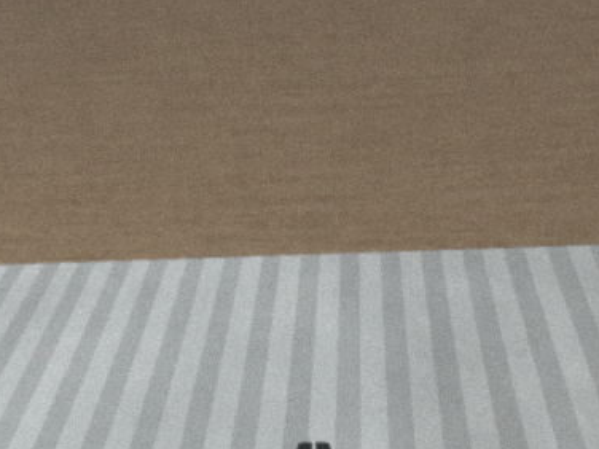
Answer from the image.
So how far away from us is pixel column 268, row 206 in this picture?
A. 4.301 m B. 2.652 m C. 6.977 m D. 1.635 m
D
What distance is pixel column 303, row 309 from the camera at?
A. 0.235 m B. 0.473 m
A
How far is pixel column 569, row 381 from me, looking through this camera?
A. 0.195 m B. 0.105 m
A
distance from camera to pixel column 231, row 241?
A. 0.744 m B. 1.537 m C. 3.174 m D. 0.360 m
B
